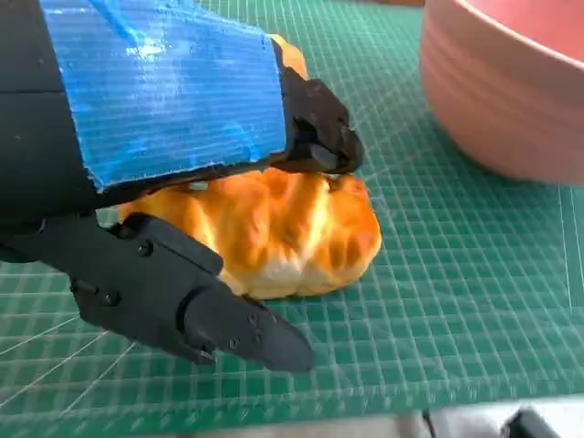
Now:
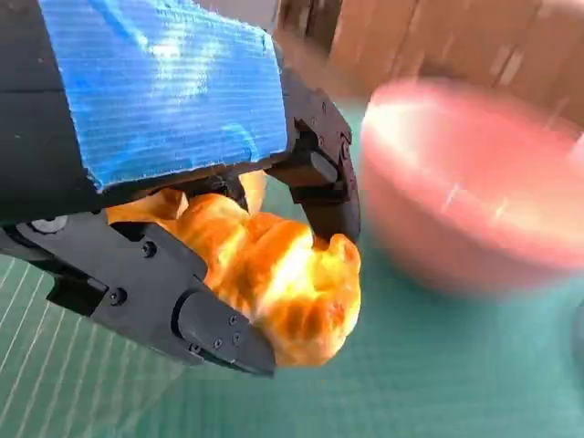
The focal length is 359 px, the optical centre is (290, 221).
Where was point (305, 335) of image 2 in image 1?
moved
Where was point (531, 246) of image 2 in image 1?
out of view
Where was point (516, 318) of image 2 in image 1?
out of view
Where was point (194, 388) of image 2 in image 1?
hidden
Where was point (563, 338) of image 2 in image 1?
out of view
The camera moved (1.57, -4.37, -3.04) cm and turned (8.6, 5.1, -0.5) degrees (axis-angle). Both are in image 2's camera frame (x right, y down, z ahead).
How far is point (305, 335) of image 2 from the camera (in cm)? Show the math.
Match in image 1: it moved, so can't triangulate
Depth by eye ≈ 11.7 cm
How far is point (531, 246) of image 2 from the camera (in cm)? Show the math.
Match in image 1: out of view, so can't triangulate
Depth by eye ≈ 19.5 cm
